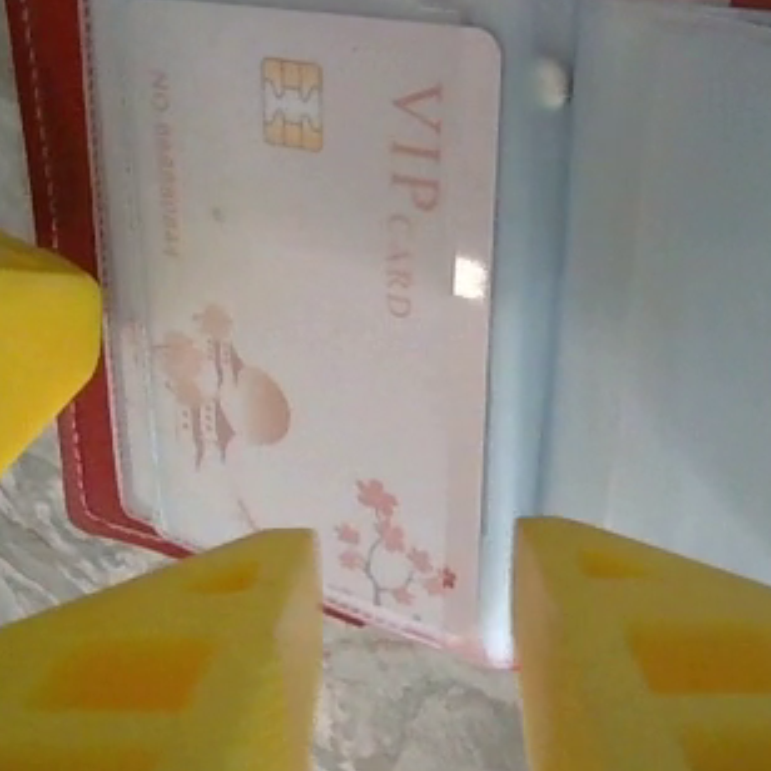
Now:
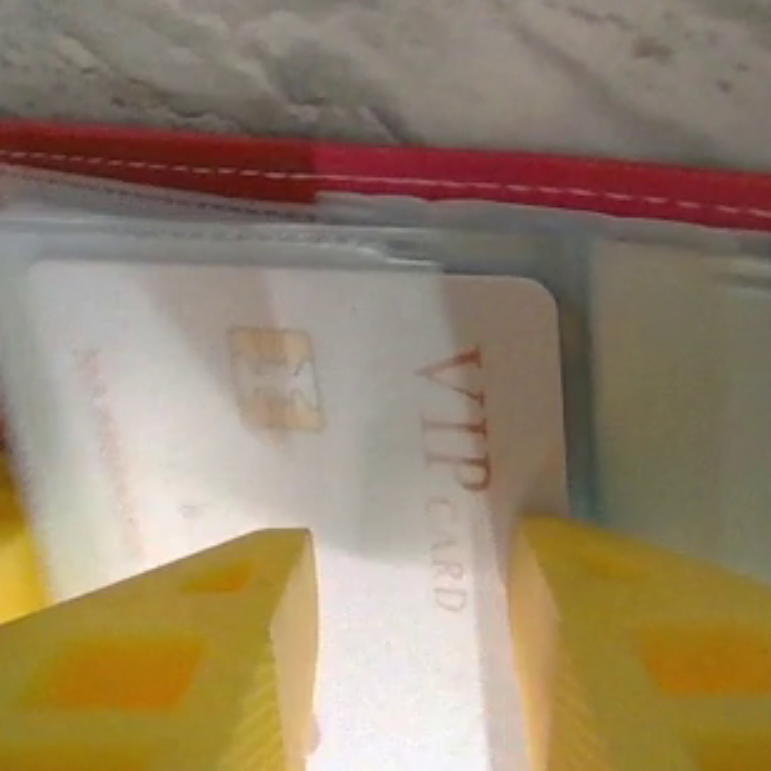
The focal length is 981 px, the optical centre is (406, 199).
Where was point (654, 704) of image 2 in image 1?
on the gripper
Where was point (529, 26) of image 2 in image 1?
out of view
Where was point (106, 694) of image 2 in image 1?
on the gripper
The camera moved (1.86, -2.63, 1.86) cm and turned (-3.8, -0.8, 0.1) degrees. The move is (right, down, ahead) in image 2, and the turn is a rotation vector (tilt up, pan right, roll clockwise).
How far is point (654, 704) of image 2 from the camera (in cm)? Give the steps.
Same point in image 1: it moves with the camera, so can't triangulate
Depth ≈ 6.0 cm
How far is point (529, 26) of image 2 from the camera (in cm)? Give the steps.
Same point in image 1: out of view, so can't triangulate
Depth ≈ 8.2 cm
